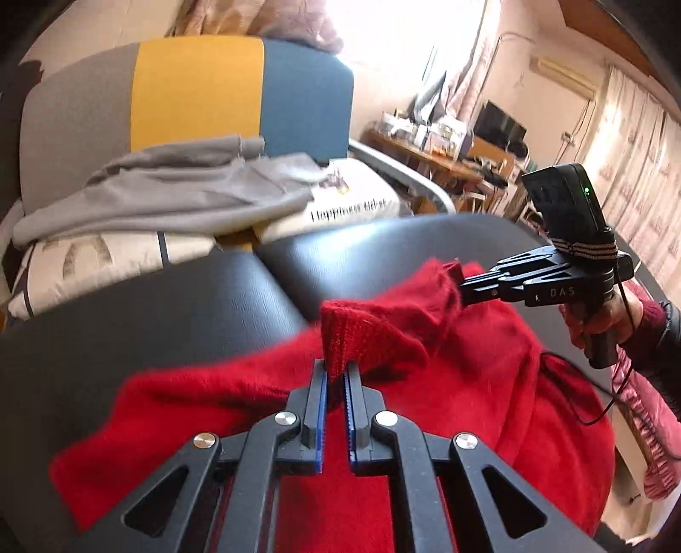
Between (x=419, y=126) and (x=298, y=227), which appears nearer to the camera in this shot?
(x=298, y=227)

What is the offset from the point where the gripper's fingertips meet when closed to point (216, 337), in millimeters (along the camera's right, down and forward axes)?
(-101, 2, 76)

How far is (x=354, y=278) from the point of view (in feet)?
0.996

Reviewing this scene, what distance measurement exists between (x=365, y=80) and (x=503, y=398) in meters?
1.438

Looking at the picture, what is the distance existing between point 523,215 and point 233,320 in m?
3.123

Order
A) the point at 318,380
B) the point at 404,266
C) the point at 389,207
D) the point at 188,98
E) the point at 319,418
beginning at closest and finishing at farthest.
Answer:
1. the point at 319,418
2. the point at 318,380
3. the point at 404,266
4. the point at 188,98
5. the point at 389,207

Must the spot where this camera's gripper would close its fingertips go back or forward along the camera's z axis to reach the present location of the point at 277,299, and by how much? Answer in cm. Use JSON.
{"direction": "forward", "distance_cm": 12.4}

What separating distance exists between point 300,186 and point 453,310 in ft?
1.670

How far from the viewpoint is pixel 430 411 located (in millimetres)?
153

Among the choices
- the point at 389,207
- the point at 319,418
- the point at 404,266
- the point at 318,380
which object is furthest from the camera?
the point at 389,207

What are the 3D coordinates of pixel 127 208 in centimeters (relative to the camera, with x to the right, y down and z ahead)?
(-40.6, -17.0, 37.0)

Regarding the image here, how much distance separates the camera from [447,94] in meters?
1.158

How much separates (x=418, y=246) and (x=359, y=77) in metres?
1.157

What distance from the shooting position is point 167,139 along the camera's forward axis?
487 millimetres

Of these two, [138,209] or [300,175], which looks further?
[300,175]

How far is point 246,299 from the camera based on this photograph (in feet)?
0.801

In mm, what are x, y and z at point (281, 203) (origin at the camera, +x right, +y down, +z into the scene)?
(-116, -200, 534)

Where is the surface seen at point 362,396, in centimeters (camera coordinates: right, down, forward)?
(1.0, 3.6, 8.8)

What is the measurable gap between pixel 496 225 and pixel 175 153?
0.880 m

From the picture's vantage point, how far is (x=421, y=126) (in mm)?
1135

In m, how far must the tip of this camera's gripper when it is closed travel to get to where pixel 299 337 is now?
0.068

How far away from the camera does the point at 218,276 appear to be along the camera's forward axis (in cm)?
25.5

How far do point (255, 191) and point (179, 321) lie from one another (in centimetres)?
42.4

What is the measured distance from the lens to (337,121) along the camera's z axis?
31.38 inches

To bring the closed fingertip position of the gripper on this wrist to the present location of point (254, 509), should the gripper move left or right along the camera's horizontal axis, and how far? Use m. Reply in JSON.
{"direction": "left", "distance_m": 0.017}

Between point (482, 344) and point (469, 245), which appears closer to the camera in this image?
point (482, 344)

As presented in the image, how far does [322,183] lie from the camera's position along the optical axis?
65.9cm
